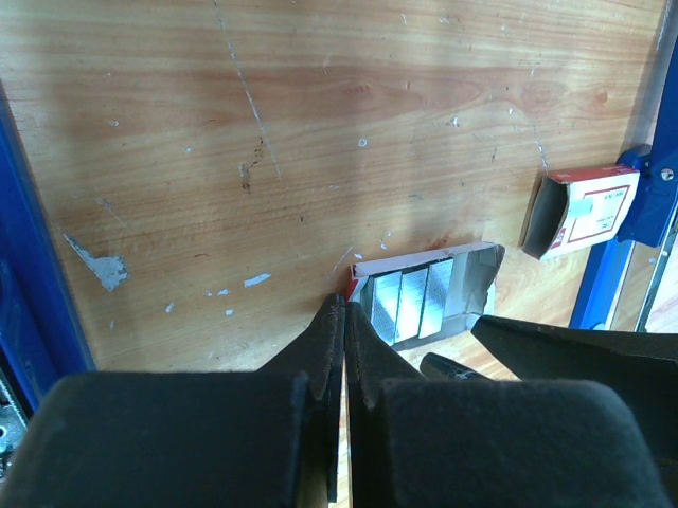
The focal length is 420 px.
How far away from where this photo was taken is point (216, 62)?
9.8 centimetres

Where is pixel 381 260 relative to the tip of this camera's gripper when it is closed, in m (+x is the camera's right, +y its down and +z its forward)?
(0.014, -0.017, 0.005)

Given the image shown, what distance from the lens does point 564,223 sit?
0.18 m

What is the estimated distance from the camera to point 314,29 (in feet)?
0.35

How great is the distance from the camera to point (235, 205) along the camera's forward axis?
116 millimetres

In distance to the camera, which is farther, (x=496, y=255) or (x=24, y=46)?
(x=496, y=255)

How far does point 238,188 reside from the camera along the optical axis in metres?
0.12

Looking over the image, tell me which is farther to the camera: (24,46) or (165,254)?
(165,254)

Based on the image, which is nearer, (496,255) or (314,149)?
(314,149)

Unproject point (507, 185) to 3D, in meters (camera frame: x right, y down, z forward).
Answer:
(0.070, -0.031, 0.179)

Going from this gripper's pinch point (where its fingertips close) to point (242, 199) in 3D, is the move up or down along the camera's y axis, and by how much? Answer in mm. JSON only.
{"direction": "up", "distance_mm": 35}

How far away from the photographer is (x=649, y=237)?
0.23m

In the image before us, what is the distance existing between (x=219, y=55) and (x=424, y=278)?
0.10 meters

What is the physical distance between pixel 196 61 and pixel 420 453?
98 mm

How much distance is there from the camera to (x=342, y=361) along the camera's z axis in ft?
0.30

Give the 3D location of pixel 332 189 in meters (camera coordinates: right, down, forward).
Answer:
(-0.004, -0.021, 0.131)

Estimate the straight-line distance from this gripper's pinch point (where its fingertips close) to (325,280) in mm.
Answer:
13

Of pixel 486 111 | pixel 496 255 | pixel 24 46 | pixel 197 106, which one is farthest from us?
pixel 496 255

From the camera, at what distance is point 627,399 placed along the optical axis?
0.12 m

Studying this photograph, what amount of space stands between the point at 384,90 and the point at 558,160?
0.359 feet

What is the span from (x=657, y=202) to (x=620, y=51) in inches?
3.27

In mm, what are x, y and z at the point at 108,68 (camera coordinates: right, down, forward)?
(-51, -41, 88)

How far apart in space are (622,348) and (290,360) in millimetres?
100

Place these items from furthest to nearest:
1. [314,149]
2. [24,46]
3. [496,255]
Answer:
[496,255] > [314,149] > [24,46]

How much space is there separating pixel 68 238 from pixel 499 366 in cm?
22.7

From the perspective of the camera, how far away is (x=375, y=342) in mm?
101

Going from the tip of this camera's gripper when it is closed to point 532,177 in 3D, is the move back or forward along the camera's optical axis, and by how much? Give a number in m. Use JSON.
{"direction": "forward", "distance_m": 0.036}
